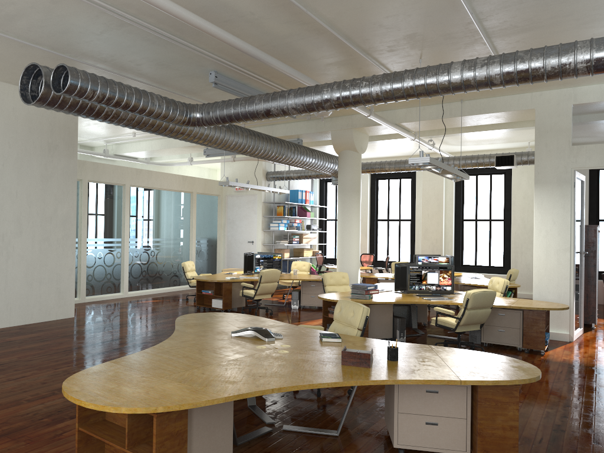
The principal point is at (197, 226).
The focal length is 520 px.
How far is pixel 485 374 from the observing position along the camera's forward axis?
405cm

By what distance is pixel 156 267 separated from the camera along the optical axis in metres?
15.1

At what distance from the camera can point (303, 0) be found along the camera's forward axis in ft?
19.4

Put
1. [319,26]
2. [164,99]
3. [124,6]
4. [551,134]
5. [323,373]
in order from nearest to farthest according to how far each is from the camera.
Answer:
[323,373] < [124,6] < [319,26] < [164,99] < [551,134]

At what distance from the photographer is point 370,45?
23.9ft

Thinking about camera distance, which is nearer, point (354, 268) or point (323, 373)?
point (323, 373)

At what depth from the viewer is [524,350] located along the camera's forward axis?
8.33 meters

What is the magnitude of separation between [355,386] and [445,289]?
5362 mm

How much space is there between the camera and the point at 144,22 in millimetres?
6523

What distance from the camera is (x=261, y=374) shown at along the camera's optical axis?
396cm

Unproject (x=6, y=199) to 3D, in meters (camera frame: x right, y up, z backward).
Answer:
(-3.47, 0.49, -9.51)

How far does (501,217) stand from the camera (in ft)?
73.6

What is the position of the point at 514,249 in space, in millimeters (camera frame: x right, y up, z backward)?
(9433, -694, -15589)

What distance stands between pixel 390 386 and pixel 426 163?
438cm

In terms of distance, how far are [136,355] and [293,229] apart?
1339cm

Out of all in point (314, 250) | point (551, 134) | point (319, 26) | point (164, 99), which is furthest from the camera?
point (314, 250)

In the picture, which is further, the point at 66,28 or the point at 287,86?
the point at 287,86

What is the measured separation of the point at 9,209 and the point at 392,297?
6.96 meters

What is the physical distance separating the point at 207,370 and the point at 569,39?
22.0 ft

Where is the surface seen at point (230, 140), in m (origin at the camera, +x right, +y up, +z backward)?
(0.59, 1.55, -9.46)

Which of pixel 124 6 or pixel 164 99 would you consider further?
pixel 164 99

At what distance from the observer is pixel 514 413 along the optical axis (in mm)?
3985

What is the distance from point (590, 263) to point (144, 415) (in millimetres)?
10829
